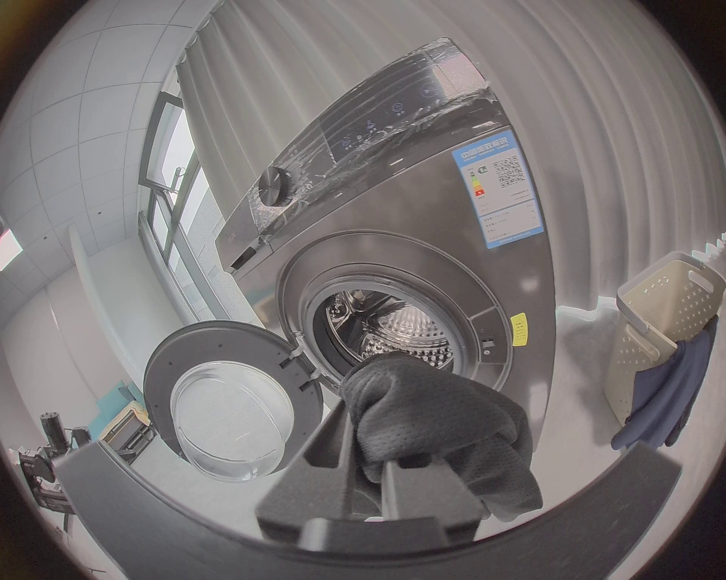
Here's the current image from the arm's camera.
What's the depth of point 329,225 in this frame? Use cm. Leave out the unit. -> 25.4
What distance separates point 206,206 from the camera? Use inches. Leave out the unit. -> 59.3
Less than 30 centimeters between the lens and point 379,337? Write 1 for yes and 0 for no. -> 0
